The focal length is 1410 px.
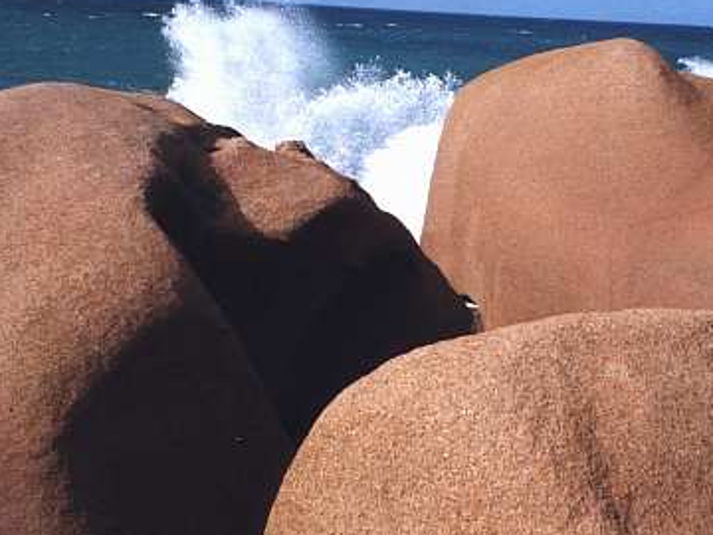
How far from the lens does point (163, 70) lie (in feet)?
74.9

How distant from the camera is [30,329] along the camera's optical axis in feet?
9.76

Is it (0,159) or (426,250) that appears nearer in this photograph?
(0,159)

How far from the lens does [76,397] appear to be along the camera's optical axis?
2944mm

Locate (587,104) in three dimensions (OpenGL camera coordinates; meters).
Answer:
(0.81, 0.58, -4.93)

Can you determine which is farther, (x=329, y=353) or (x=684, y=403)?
(x=329, y=353)

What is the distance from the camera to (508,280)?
4955 millimetres

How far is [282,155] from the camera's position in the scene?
394 cm

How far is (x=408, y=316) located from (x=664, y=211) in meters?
0.90

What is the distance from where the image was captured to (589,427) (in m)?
2.40

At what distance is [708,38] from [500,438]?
7640 cm

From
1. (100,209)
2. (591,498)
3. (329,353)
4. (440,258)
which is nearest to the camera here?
(591,498)

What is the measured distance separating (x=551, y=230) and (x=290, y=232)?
4.41 feet

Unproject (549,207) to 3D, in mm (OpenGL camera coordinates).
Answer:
(660, 207, -4803)

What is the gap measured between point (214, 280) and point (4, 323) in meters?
0.78

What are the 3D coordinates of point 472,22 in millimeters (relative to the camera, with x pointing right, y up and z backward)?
(6468, 13671, -78565)

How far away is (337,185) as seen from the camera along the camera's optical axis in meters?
3.91

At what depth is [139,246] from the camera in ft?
10.2

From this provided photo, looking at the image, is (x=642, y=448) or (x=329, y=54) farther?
(x=329, y=54)

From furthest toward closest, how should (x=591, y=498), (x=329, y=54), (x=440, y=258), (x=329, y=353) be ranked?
(x=329, y=54)
(x=440, y=258)
(x=329, y=353)
(x=591, y=498)

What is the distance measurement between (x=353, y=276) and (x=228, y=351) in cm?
103

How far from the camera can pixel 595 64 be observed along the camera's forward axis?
501 cm

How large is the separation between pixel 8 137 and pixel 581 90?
7.37 feet
